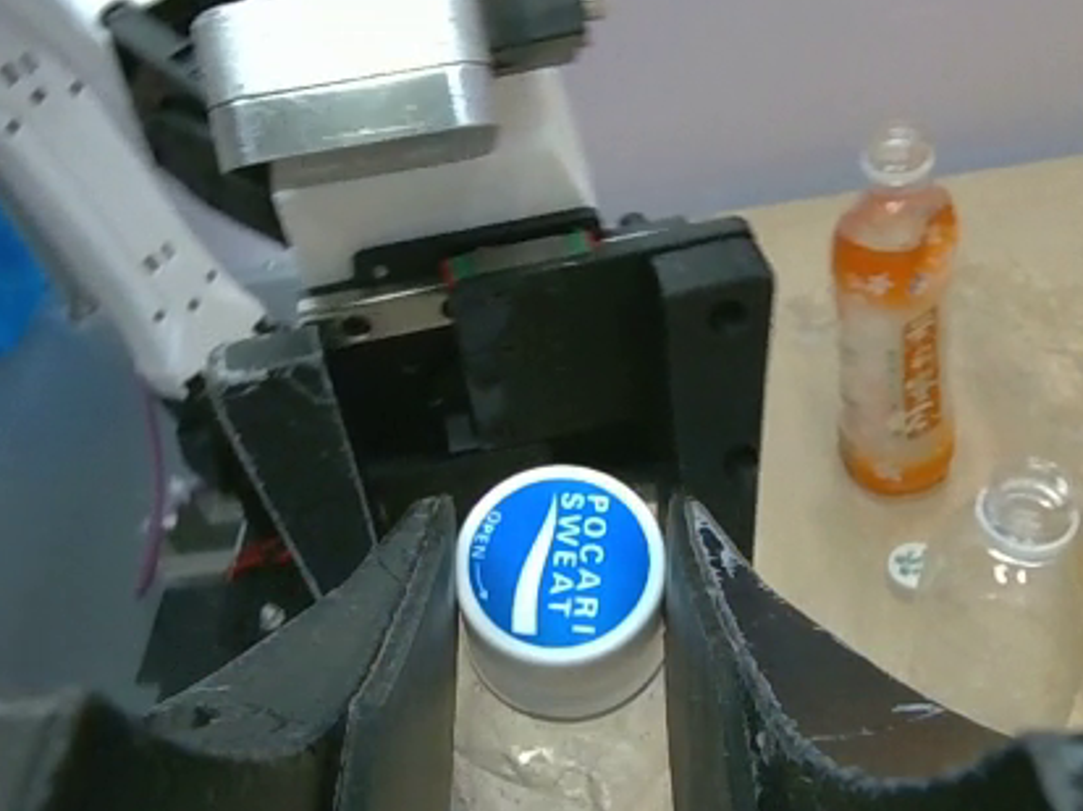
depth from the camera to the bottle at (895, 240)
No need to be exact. Around 469 millimetres
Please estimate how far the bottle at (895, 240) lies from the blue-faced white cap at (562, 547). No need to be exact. Around 381 millimetres
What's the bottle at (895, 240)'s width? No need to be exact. Around 49 millimetres
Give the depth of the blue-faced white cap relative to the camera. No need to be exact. Around 130 millimetres
